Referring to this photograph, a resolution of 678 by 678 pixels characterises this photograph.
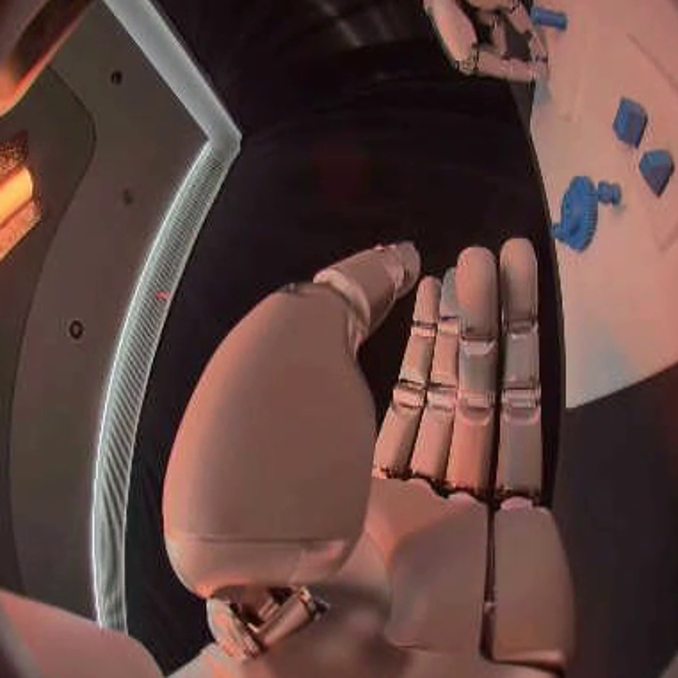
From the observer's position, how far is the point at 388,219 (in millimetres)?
662

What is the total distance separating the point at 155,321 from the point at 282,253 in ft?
3.049

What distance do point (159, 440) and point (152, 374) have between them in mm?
339

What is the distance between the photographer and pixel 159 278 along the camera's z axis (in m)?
1.168

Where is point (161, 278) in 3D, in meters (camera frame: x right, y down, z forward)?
(-1.044, -0.276, 1.175)

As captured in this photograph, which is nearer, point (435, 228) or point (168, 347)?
point (435, 228)

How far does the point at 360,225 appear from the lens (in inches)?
27.91

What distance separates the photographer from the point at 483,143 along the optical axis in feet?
1.909

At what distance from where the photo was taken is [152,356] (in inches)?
45.82

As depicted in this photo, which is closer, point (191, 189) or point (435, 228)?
point (435, 228)

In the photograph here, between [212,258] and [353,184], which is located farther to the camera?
[212,258]

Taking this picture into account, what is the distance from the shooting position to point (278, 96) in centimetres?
108.8

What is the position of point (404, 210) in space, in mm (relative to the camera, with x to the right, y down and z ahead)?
(189, -301, 642)

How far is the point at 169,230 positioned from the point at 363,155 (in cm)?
117.0

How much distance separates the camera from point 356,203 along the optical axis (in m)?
0.737

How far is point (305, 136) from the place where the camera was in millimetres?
991

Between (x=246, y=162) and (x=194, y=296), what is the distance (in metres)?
0.679
